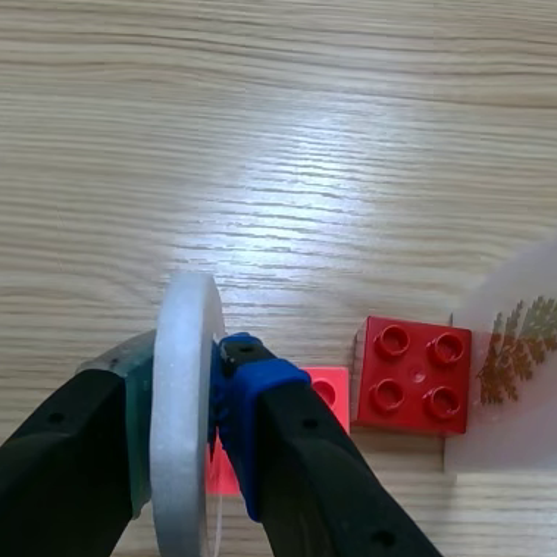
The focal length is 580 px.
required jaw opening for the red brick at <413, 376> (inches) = 1.3
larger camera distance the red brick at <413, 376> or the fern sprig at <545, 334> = red brick
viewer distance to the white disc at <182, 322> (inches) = 3.9
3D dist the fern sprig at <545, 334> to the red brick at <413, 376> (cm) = 4.8
